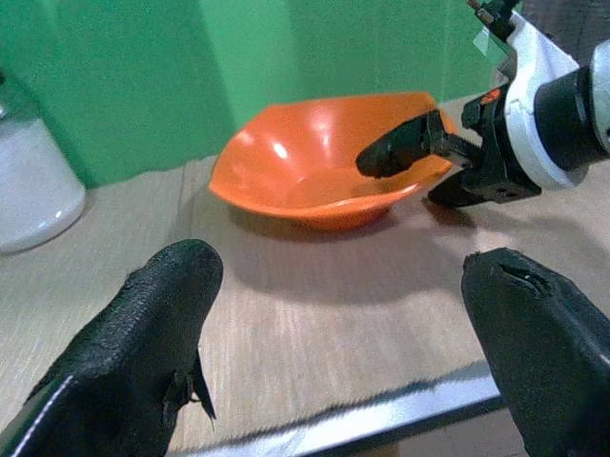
distance from camera to the point at 408,337: 0.207 m
far object the point at 510,216 vs the point at 333,197: the point at 333,197
distance camera to the point at 355,342: 0.211 m
the point at 371,150 vs the point at 100,90 closest: the point at 371,150
the point at 371,66 z-depth: 0.393 m
